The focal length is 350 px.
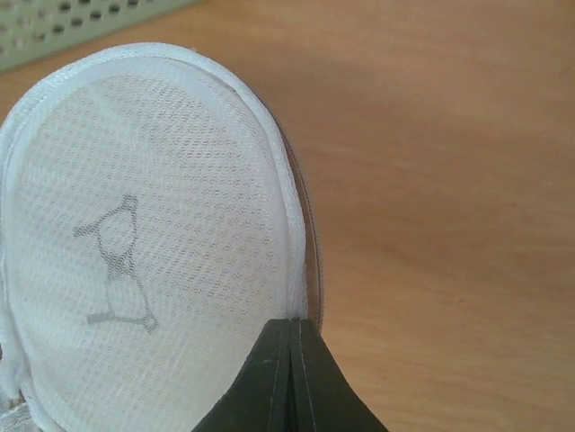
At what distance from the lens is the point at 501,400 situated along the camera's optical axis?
0.229m

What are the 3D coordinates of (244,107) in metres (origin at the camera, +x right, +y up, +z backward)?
(-0.012, 0.032, -0.107)

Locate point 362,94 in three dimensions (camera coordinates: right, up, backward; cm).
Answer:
(6.2, 9.4, -27.9)

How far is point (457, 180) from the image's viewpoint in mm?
263

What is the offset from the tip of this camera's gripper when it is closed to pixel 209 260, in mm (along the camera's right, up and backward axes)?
(-25, 19, -19)

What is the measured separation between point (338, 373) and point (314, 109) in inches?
9.47

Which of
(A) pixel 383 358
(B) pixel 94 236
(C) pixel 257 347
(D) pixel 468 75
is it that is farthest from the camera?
(D) pixel 468 75

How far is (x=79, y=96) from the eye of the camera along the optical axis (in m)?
0.126

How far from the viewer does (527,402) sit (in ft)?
0.750

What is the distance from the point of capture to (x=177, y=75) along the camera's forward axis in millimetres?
113

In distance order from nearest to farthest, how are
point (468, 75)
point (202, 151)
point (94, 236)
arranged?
point (202, 151), point (94, 236), point (468, 75)

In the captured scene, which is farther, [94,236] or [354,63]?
[354,63]

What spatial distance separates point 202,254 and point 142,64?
0.066 metres

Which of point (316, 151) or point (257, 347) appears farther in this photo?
point (316, 151)

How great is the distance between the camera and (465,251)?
0.823 ft

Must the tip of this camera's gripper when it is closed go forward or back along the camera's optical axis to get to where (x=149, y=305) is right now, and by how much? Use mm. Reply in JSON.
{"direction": "forward", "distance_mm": 31}

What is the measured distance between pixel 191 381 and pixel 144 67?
0.344ft

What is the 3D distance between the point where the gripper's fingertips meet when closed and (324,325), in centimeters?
15.4

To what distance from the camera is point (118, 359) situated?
0.427ft

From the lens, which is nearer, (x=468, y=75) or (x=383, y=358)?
(x=383, y=358)

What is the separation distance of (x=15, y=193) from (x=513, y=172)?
1.012 feet

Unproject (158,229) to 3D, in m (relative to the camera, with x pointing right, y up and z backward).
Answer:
(-0.044, -0.005, -0.124)

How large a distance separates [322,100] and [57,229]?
20.6cm

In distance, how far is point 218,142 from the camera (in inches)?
4.29

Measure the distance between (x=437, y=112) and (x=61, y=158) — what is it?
25.6 cm

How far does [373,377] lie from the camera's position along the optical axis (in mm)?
233

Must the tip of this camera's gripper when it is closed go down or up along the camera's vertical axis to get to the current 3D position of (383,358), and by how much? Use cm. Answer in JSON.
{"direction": "down", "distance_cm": 6.3}
